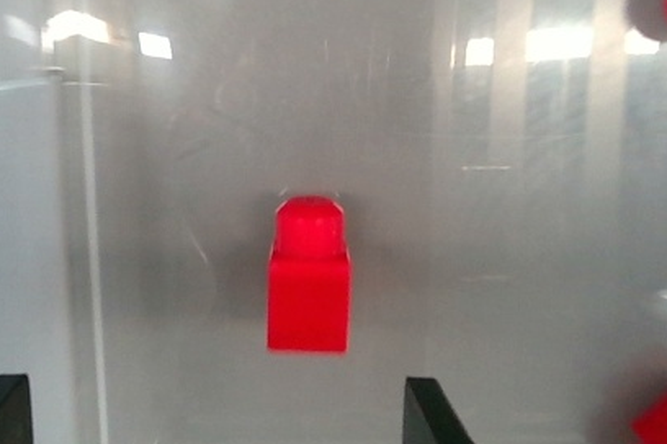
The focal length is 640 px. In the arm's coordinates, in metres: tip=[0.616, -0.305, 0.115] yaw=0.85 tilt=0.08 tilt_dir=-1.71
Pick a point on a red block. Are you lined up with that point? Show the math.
Red block: pixel (311, 275)
Spot straight below the gripper: (251, 283)
Offset right in the picture ≈ 0.025 m
Offset up in the picture ≈ 0.015 m
Picture right, in the arm's axes = (cos(yaw), sin(yaw)) = (cos(0.85), sin(0.85)) = (0.660, 0.751)
Picture up, in the arm's axes = (-sin(yaw), cos(yaw)) = (-0.751, 0.660)
Move = offset right × picture right + offset up × picture up = 0.025 × (0.660, 0.751) + 0.015 × (-0.751, 0.660) = (0.005, 0.029) m
Goal = tip + move = (0.616, -0.305) + (0.005, 0.029) = (0.621, -0.276) m
Length of the move = √(0.005² + 0.029²) = 0.029 m
Lined up (within 0.02 m)? 0.029 ≥ 0.02, so no
